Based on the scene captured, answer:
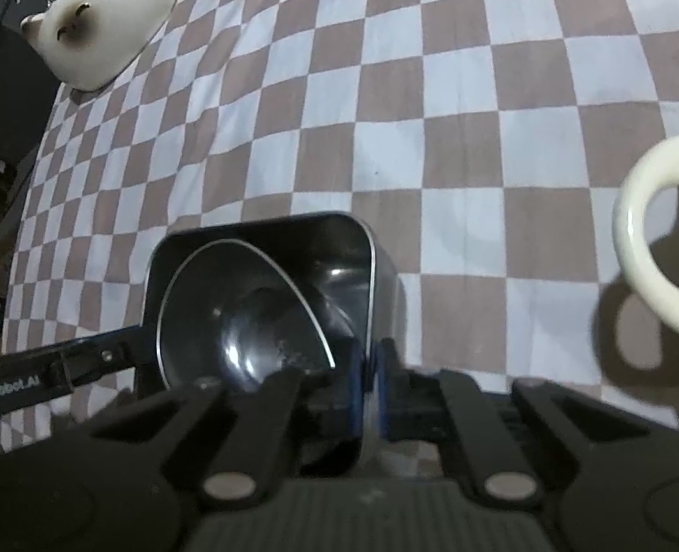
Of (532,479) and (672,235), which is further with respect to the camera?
(672,235)

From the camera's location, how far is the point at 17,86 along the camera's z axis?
2.878 feet

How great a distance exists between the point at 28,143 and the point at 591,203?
138.4 cm

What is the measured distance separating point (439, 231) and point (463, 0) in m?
0.130

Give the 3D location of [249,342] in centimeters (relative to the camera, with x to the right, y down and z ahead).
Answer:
(-4.2, 3.1, 21.5)

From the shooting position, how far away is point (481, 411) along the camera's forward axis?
0.079m

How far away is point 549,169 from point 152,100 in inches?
12.72

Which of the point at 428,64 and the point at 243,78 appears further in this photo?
the point at 243,78

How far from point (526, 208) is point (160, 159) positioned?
0.863ft

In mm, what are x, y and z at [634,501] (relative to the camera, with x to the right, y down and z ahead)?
(37, 30, 48)

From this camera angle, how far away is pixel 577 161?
0.170 meters

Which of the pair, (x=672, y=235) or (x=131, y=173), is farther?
(x=131, y=173)

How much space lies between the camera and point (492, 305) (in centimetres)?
17.8

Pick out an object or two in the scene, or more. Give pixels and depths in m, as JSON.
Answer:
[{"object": "round steel bowl", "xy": [243, 312], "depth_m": 0.215}]

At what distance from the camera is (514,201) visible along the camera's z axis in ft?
0.595

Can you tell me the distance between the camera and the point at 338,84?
24.8cm

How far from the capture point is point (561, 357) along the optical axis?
16.0cm

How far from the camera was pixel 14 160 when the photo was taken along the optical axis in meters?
1.135
